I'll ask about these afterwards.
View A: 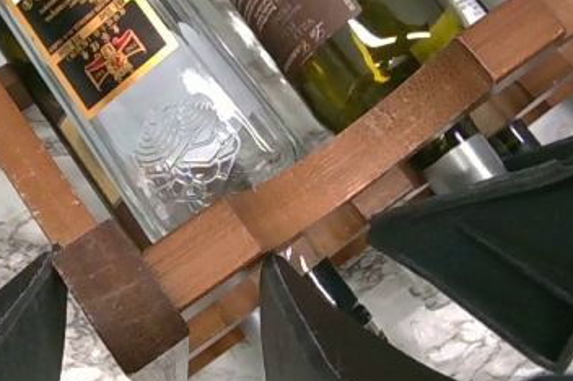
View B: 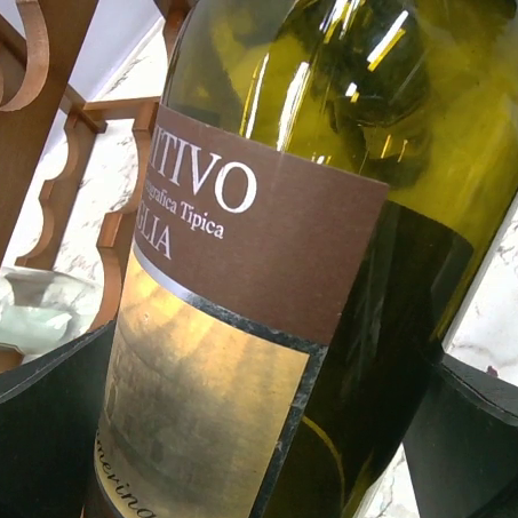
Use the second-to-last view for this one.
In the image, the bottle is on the left.
